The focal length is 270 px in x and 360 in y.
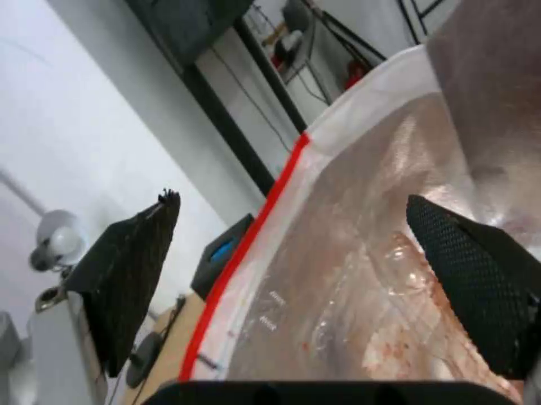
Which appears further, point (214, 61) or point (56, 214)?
point (214, 61)

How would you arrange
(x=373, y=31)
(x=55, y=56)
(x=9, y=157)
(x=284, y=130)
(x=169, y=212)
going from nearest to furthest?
(x=169, y=212)
(x=55, y=56)
(x=9, y=157)
(x=284, y=130)
(x=373, y=31)

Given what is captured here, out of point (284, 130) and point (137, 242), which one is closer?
point (137, 242)

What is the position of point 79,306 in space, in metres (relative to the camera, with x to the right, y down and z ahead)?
(-0.049, 0.020, 0.069)

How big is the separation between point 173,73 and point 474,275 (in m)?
0.879

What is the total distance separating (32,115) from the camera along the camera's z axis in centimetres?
73.6

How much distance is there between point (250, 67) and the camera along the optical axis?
4.002 feet

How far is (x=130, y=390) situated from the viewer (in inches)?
33.72

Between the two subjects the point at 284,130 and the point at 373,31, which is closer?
the point at 284,130

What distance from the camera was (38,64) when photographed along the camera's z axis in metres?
0.661

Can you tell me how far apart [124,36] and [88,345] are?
2.695ft

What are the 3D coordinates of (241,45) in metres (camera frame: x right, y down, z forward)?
(-0.133, -0.521, 1.206)

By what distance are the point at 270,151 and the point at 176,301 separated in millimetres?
577

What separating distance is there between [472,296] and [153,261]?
10.9 cm

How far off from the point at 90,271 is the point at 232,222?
78.9cm

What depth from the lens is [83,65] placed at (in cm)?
64.5

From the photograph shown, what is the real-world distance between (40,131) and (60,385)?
939mm

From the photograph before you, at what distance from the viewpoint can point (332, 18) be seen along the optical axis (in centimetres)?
236.0

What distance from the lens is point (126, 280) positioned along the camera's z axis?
0.084 meters

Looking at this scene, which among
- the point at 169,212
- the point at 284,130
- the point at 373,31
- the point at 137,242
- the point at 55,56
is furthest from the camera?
the point at 373,31

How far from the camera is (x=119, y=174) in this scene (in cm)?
79.5

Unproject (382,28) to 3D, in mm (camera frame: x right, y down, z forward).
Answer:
(971, -1139, 2381)

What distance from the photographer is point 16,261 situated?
3.072ft
